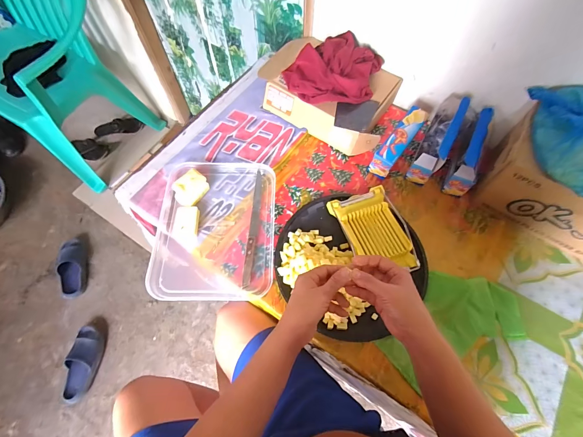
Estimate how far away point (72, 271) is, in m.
1.280
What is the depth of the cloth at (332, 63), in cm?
69.4
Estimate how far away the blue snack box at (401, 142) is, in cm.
68.8
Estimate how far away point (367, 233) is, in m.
0.586
